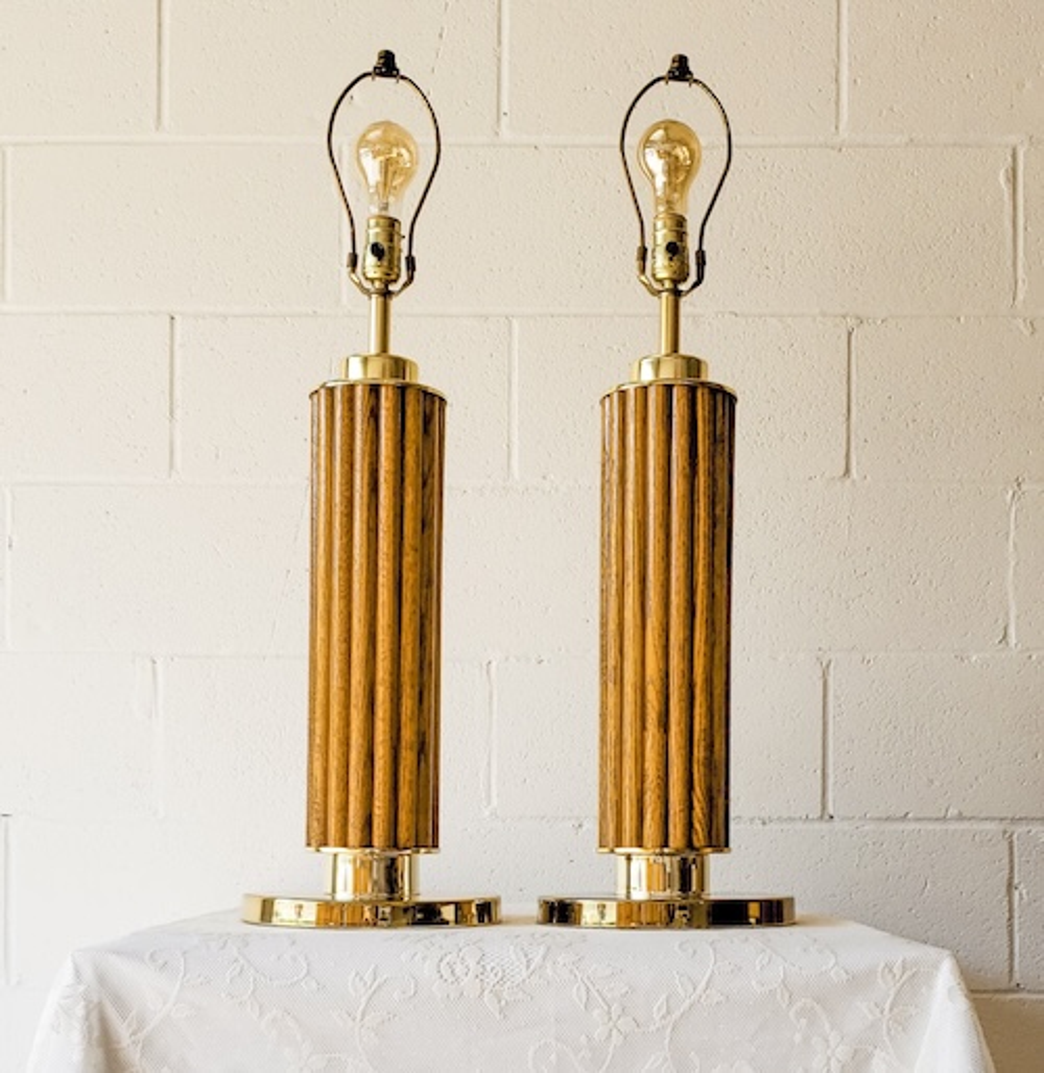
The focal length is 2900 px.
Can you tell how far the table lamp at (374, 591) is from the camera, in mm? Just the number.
2897

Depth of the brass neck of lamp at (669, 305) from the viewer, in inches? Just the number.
118.5

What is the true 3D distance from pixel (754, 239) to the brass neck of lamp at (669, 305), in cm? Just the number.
46.3

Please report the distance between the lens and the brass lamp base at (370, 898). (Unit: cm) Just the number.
287.3

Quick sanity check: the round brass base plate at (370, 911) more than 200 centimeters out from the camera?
Yes.

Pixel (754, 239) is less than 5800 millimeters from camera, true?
Yes.

